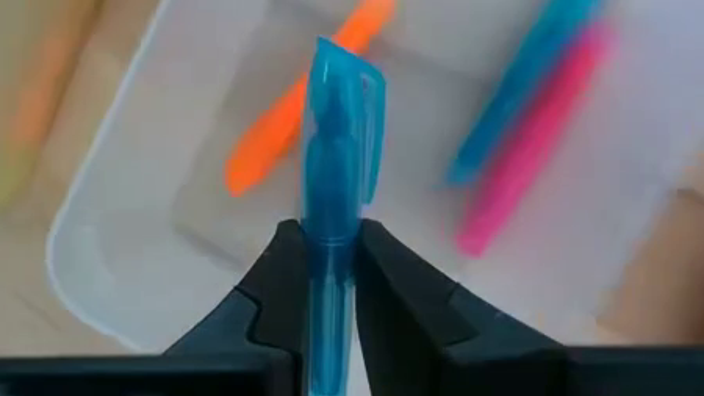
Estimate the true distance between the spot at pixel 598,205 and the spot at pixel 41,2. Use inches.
approx. 8.1 in

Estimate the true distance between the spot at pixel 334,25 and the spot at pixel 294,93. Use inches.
approx. 1.1 in

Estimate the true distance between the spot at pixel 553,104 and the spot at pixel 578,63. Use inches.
approx. 0.6 in

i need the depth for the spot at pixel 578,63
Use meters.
approx. 0.181 m

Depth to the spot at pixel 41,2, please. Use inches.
approx. 6.1 in

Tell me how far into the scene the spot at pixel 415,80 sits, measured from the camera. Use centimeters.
approx. 18.8 cm

